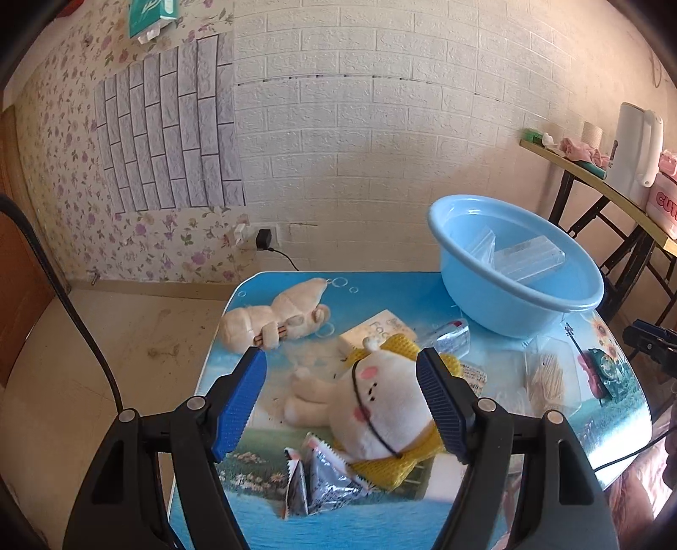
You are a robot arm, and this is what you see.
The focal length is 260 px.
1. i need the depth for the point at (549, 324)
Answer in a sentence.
Along the camera's viewing axis, the point at (549, 324) is 213 millimeters out.
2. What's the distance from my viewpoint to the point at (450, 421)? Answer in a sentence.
From the viewpoint of this photo, the point at (450, 421) is 72 millimeters away.
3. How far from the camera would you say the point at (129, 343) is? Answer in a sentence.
Relative to the camera, the point at (129, 343) sits at a depth of 843 millimeters.
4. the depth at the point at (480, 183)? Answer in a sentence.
The estimated depth of the point at (480, 183) from the camera is 707 millimeters.
